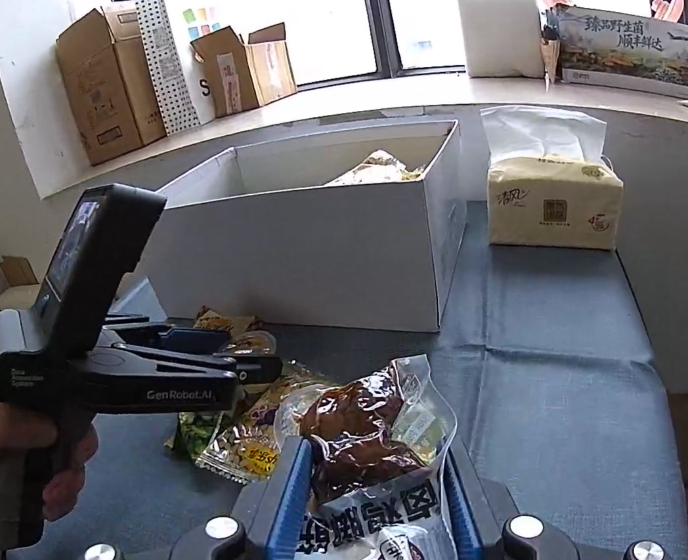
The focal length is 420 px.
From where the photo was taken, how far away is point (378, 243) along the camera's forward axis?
28.3cm

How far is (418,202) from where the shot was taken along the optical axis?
10.14 inches

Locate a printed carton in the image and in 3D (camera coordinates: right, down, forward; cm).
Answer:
[632,53], at (50.7, -44.4, 54.5)

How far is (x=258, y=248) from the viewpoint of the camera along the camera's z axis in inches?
12.64

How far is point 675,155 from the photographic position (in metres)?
0.380

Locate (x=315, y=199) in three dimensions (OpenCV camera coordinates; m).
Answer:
(-0.020, -0.055, 0.280)

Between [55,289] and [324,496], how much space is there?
0.154m

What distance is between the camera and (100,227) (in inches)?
6.25

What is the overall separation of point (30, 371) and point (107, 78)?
94.5 cm

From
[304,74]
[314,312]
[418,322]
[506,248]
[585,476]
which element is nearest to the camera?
[585,476]

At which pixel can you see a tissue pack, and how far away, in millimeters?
(554,202), 357 millimeters

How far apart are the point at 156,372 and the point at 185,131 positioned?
0.839 meters

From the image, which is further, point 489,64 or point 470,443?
point 489,64

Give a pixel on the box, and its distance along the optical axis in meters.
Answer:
[324,239], 0.296 meters

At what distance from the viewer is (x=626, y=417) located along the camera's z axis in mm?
203

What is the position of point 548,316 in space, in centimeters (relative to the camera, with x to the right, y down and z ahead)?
(15.9, 2.5, 29.8)

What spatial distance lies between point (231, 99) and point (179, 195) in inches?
22.59

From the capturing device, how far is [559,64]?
614 millimetres

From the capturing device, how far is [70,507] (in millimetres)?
177

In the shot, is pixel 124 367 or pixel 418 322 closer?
pixel 124 367
